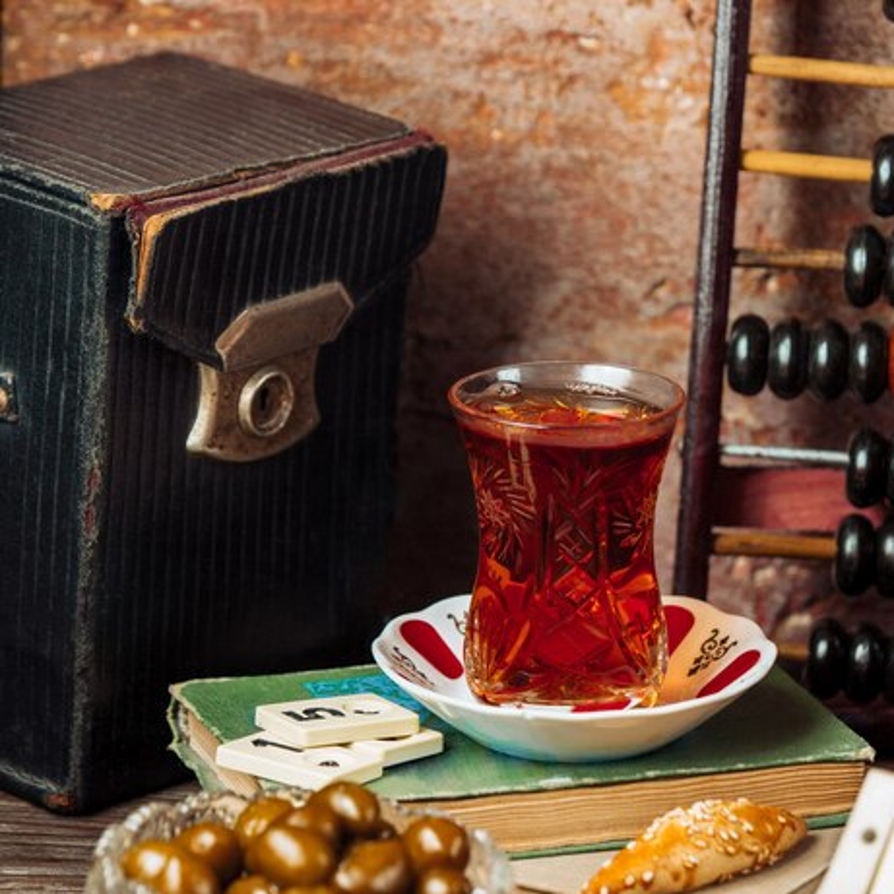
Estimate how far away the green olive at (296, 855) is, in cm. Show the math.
Edge pixels: (247, 855), (335, 855)
Physical size ≈ 2.1 cm
Size in the image = 335 − 247 = 88 px
Focal length ≈ 4090 px
Distance = focal length × physical size / size in the image = 4090 × 2.1 / 88 = 97.6 cm
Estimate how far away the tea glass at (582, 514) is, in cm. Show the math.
Edge pixels: (567, 362), (567, 707)
Physical size ≈ 9.5 cm
Size in the image = 707 − 362 = 345 px
Distance = focal length × physical size / size in the image = 4090 × 9.5 / 345 = 112.6 cm
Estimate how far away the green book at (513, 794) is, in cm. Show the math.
Edge pixels: (172, 750), (871, 758)
Physical size ≈ 19.2 cm
Size in the image = √((871 − 172)² + (758 − 750)²) = 699 px
Distance = focal length × physical size / size in the image = 4090 × 19.2 / 699 = 112.3 cm
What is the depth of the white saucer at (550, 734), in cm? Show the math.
Edge pixels: (373, 658), (777, 658)
Physical size ≈ 11.2 cm
Size in the image = 777 − 373 = 404 px
Distance = focal length × physical size / size in the image = 4090 × 11.2 / 404 = 113.4 cm
